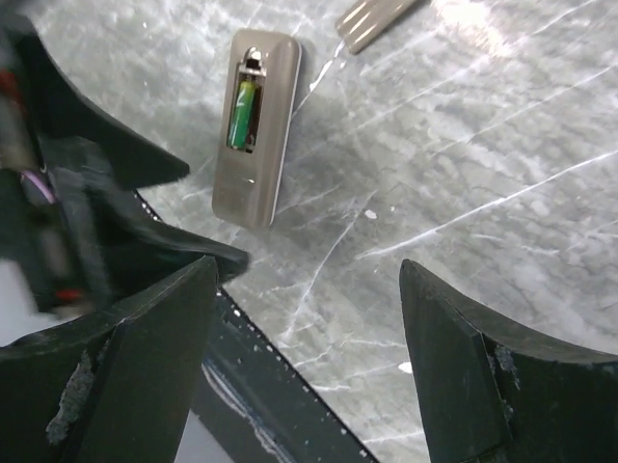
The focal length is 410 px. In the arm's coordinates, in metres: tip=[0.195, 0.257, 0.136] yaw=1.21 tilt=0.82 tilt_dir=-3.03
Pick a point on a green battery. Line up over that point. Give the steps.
Green battery: pixel (241, 121)
Going straight down, the gripper lands at: (401, 218)
Offset right in the picture ≈ -0.101 m
Offset up in the picture ≈ 0.061 m
Picture right, in the arm's axes = (cos(yaw), sin(yaw)) = (cos(1.21), sin(1.21)) = (0.353, 0.936)
Picture up, in the arm's axes = (-sin(yaw), cos(yaw)) = (-0.936, 0.353)
Move = offset right · picture right + offset up · picture up = -0.101 · (0.353, 0.936) + 0.061 · (-0.936, 0.353) = (-0.093, -0.073) m
New position = tip + move = (0.195, 0.257) + (-0.093, -0.073) = (0.102, 0.184) m
Distance to move = √((-0.093)² + (-0.073)²) = 0.118 m
Lined up to begin with (within 0.02 m)? 0.118 ≥ 0.02, so no
